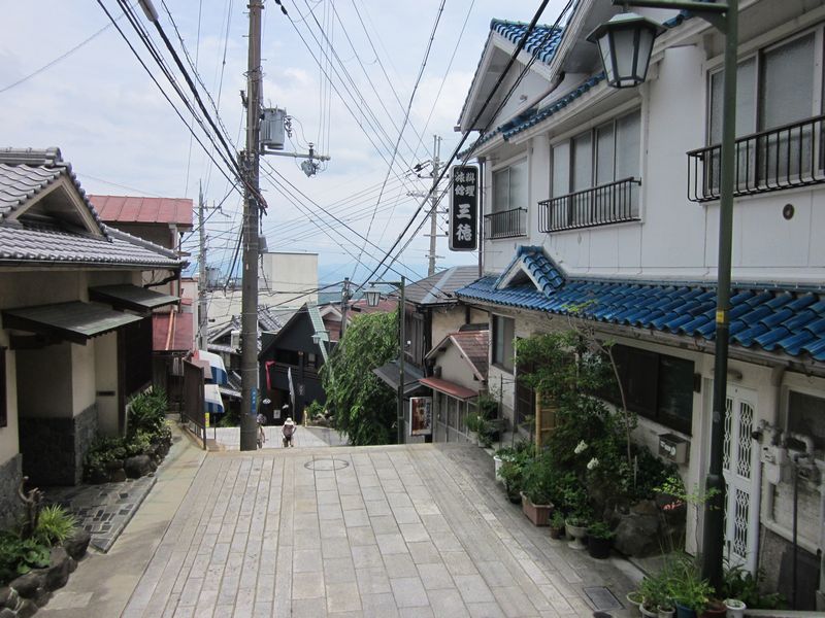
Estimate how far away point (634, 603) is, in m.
6.746
